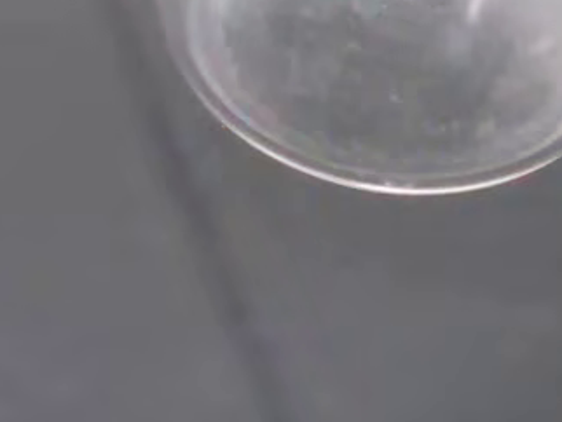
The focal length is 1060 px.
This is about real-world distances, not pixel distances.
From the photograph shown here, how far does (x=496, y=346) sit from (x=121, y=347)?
0.074 m

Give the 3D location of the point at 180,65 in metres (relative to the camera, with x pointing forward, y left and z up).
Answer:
(0.276, 0.026, 0.038)

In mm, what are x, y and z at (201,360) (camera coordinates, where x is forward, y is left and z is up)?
(206, 15, -29)

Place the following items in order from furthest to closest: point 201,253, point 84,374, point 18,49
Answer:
1. point 18,49
2. point 201,253
3. point 84,374

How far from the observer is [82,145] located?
0.248 meters

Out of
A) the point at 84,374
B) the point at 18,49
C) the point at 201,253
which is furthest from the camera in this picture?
the point at 18,49

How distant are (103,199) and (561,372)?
0.102 meters

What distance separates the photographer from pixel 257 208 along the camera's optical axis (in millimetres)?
238

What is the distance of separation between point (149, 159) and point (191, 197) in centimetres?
1.6

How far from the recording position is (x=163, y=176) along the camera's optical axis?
0.243 meters

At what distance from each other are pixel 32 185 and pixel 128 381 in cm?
5.9

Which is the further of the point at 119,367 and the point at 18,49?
the point at 18,49

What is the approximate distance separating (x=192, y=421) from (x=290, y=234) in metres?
0.053

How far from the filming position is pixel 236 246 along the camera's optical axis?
9.01 inches

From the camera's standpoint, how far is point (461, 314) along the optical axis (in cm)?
22.1

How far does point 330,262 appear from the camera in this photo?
228mm

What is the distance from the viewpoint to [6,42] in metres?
0.276

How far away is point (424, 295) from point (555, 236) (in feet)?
0.122

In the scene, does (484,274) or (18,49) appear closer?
(484,274)

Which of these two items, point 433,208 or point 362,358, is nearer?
point 362,358

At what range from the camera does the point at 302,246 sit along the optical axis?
23.1 cm

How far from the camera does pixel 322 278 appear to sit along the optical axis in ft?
0.736

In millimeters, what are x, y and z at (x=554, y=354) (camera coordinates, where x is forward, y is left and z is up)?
(215, -54, -28)
